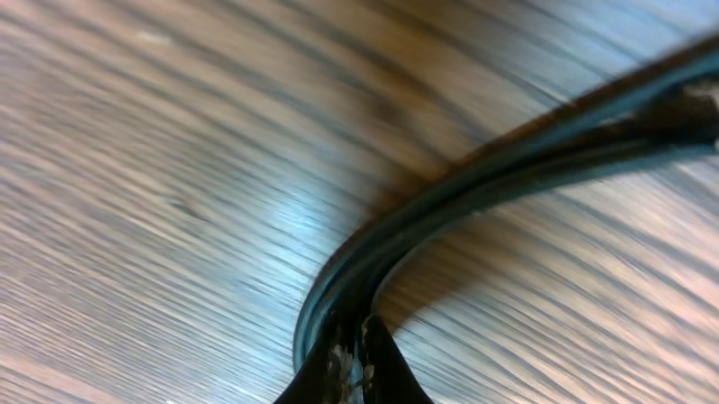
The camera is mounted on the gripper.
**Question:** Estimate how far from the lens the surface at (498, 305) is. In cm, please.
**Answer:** That's 8.5 cm.

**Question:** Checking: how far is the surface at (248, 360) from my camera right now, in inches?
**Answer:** The depth is 4.4 in.

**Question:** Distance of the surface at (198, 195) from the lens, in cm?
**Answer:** Maybe 8.5 cm.

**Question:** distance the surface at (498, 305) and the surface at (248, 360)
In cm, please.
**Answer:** The distance is about 7.6 cm.

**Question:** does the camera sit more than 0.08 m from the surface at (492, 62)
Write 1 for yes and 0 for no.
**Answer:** 0

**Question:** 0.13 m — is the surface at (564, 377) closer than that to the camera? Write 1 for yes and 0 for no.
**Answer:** 1

